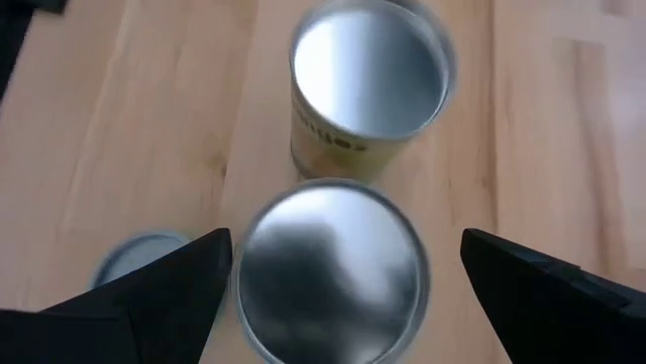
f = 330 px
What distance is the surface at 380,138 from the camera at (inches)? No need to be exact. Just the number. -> 5
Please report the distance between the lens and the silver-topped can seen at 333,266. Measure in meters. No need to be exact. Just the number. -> 0.11
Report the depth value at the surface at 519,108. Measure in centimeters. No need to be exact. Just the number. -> 24
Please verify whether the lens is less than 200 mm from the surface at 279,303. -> yes
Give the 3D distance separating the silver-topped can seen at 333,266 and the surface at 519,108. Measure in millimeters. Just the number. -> 213
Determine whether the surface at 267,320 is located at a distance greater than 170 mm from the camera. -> no
